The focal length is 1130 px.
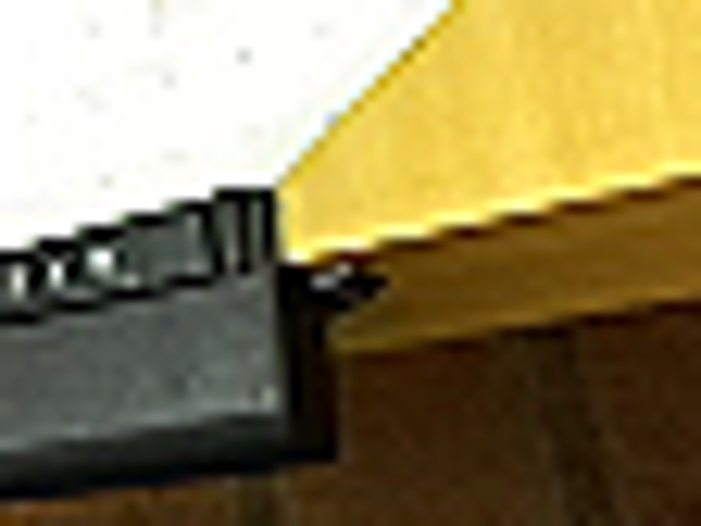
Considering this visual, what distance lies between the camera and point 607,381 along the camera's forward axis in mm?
1045

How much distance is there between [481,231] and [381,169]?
3.1cm

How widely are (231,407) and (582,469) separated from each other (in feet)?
2.582

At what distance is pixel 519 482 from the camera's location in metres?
1.056

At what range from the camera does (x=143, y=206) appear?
347 millimetres

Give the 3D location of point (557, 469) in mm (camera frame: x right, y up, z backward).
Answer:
(185, -189, -1046)

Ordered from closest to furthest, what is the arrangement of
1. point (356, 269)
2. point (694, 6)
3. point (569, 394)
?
point (694, 6), point (356, 269), point (569, 394)

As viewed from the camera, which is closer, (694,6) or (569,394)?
(694,6)

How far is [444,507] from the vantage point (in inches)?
42.37

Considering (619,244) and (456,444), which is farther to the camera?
(456,444)

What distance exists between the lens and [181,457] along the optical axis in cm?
31.5

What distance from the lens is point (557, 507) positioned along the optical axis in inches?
40.91

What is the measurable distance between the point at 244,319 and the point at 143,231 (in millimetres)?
39

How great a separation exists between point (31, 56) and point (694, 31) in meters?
0.214

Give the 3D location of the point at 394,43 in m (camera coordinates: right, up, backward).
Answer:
(0.011, 0.060, -0.321)

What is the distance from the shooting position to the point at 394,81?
0.302 meters

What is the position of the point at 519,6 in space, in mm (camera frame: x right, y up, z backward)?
(41, 63, -292)

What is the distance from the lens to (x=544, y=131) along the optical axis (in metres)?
0.285

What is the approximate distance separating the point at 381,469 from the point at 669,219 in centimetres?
83.5

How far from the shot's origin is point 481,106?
292mm

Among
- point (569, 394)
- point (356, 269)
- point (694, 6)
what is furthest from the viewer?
point (569, 394)

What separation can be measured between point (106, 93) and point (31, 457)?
118 millimetres

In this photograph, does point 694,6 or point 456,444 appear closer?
point 694,6
